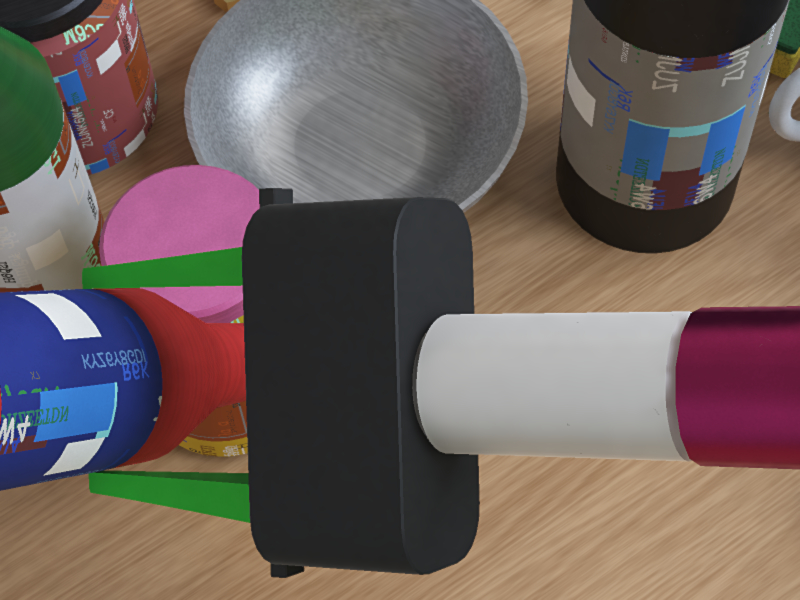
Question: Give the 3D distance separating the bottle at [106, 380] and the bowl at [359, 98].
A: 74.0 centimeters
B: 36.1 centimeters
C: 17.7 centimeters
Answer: B

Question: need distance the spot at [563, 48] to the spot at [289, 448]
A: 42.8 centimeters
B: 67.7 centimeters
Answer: A

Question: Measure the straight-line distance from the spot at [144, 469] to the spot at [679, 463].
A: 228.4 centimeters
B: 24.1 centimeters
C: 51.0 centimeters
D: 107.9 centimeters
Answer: B

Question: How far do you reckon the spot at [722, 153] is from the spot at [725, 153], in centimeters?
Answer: 0.3 centimeters

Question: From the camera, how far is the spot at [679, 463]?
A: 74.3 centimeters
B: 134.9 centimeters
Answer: A

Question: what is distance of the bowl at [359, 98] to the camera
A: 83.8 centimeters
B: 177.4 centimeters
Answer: A

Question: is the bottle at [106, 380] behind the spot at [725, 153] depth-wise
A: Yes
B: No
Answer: B

